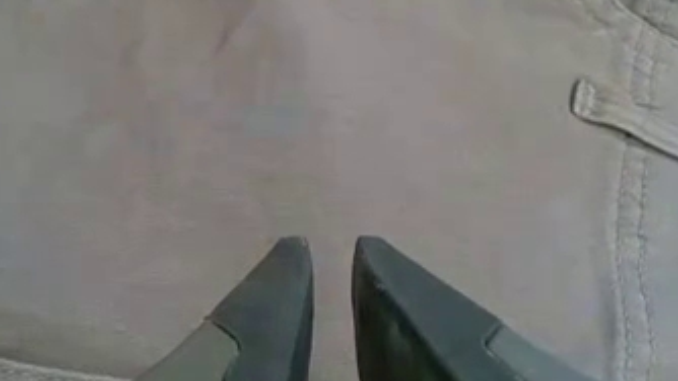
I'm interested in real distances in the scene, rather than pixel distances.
point-to-point distance the spot at <648, 165>–the spot at <498, 225> = 6.1 cm
the spot at <88, 146> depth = 16.0 cm
nearer to lens (the spot at <656, 92> / the spot at <498, 225>) = The spot at <498, 225>
the spot at <206, 250> vs the spot at <571, 71> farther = The spot at <571, 71>
closer to viewer the spot at <321, 278> vs the spot at <648, 165> = The spot at <321, 278>
the spot at <656, 92>–the spot at <206, 250> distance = 16.6 cm
